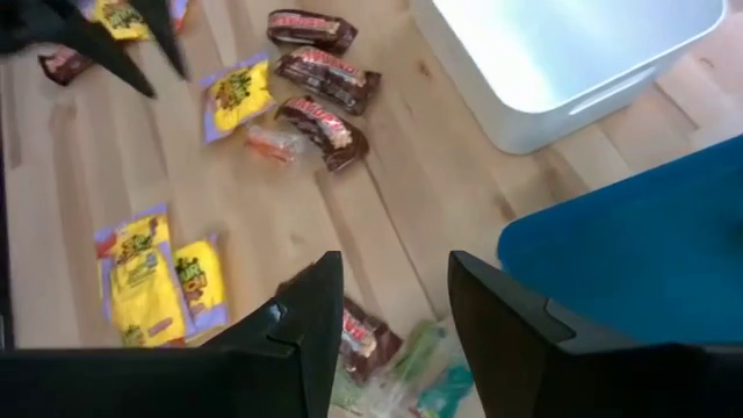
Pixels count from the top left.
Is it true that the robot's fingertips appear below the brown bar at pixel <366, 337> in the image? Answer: No.
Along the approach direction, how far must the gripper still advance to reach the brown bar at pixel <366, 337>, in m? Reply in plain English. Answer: The forward distance from the fingertips along the gripper's pointing direction to the brown bar at pixel <366, 337> is 0.123 m.
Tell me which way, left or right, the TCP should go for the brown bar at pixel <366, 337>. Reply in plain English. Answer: The brown bar at pixel <366, 337> lies to the gripper's left.
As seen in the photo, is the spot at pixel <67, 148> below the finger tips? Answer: No.
